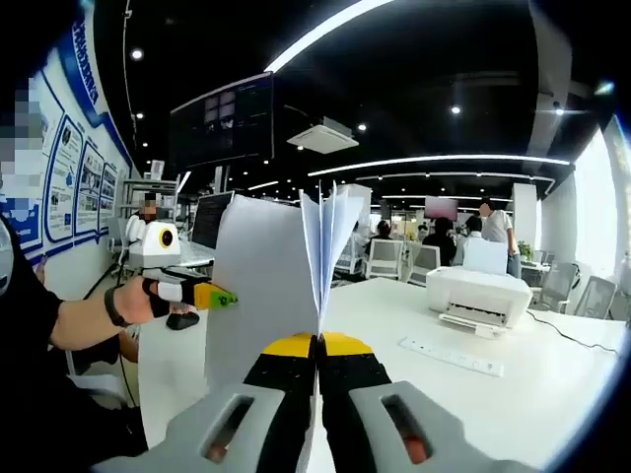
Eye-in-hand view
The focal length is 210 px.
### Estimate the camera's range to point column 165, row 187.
3.88m

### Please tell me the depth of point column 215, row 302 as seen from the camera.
0.21m

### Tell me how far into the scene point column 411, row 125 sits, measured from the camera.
2.89m

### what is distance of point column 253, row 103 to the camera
0.61m

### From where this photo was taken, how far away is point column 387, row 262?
2.70m

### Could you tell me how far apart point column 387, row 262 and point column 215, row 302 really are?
2.73m

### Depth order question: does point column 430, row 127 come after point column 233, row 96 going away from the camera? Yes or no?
yes

